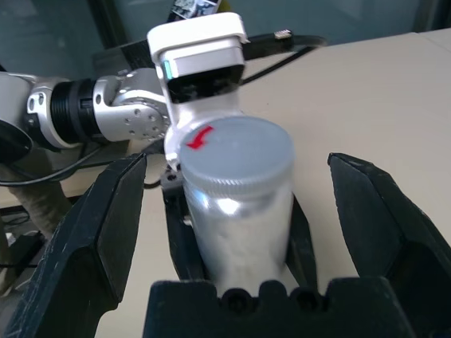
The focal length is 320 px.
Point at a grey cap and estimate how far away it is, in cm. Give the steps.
Pixel: (241, 155)
Edge pixels: (180, 159), (293, 153)
Apparent size = √((293 − 180)² + (159 − 153)²) = 113 px
True size ≈ 4.7 cm
Distance from the camera = focal length × true size / apparent size = 320 × 4.7 / 113 = 13.3 cm
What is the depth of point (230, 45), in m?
0.154
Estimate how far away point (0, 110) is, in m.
0.271
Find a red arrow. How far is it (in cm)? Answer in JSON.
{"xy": [198, 142], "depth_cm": 14.0}
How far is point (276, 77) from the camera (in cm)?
63.3
